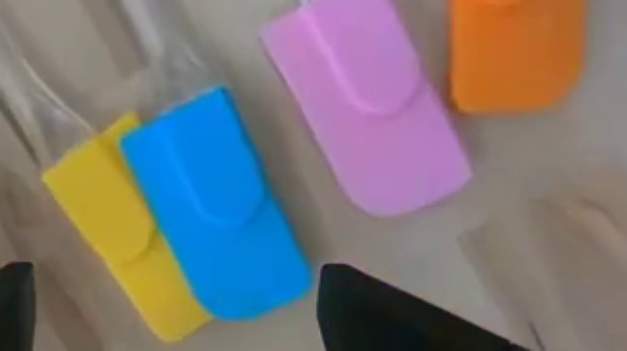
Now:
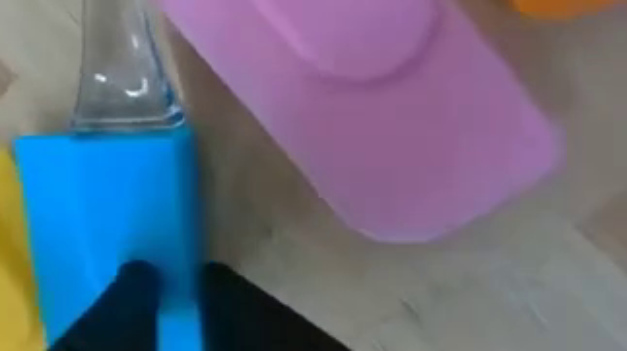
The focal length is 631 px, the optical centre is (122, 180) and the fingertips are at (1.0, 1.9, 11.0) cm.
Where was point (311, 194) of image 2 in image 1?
[332, 178]
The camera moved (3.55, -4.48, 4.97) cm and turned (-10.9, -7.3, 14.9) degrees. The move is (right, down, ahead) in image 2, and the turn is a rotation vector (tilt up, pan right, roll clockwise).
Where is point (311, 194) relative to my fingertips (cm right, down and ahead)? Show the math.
In image 1: (332, 178)
Lens distortion: small
Without the rotation = (332, 178) rotated by (10.9, 7.3, -14.9) degrees = (408, -16)
Shift in y = -16 − 194 = -210 px
Pixels from centre = -16 − 180 = -196 px
Depth = (focal length × move down − pixels from centre × move ahead) / shift = (631 × (-4.48) − (-196) × 4.97) / (-210) = (-2826.88 − (-974.12)) / (-210) = -1852.76 / (-210) = 8.8 cm
Right of the camera = (x − centre x) × depth / focal length = (311 − 122) × 8.8 / 631 = 2.6 cm
Down from the camera = (y − centre y) × depth / focal length = (194 − 180) × 8.8 / 631 = 0.2 cm
From the fingertips = (right, down, depth) − fingertips = (2.6, 0.2, 8.8) − (1.0, 1.9, 11.0) = (1.6, -1.7, -2.2) cm
Would closing now pinch that exact spot? no
